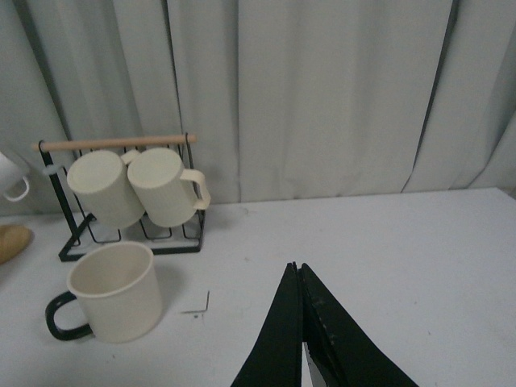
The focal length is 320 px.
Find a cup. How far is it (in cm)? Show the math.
Pixel: (111, 281)
Edge pixels: (93, 251), (109, 342)
Span in pixels = sqrt((109 - 93)**2 + (342 - 251)**2) = 92 px
Actual span ~ 10.9 cm
Depth = focal length * actual span / span in pixels = 320 * 10.9 / 92 = 37.9 cm
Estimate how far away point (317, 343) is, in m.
0.070
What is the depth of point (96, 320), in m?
0.354
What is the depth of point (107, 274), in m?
0.408
